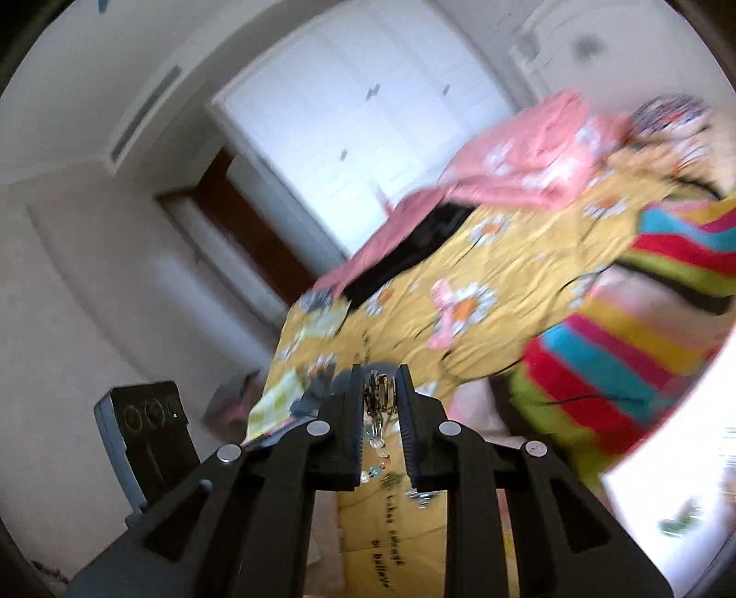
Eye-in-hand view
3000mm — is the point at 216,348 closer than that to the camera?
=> yes
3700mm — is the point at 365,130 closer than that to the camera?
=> yes
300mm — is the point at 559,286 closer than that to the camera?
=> no
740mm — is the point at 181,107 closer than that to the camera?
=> no
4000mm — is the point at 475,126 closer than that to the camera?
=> yes
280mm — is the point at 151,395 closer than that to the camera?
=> yes
